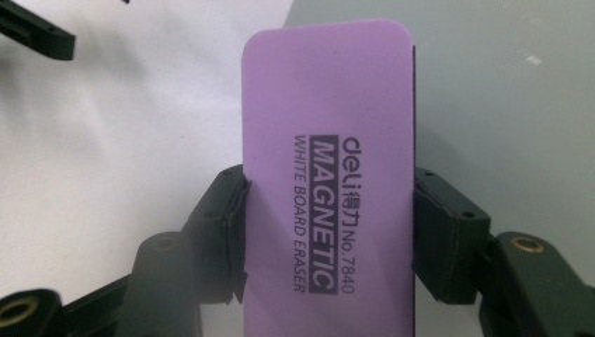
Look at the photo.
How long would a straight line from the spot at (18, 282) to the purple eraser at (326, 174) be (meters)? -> Best guess: 0.203m.
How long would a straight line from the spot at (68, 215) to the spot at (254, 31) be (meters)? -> Best guess: 0.255m.
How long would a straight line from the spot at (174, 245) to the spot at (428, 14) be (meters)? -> Best guess: 0.135m.
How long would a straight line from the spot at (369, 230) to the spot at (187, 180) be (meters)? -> Best guess: 0.176m.
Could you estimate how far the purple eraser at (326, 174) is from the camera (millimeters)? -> The camera is 79mm from the purple eraser at (326, 174).
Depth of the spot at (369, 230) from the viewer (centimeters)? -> That's 7.6cm.
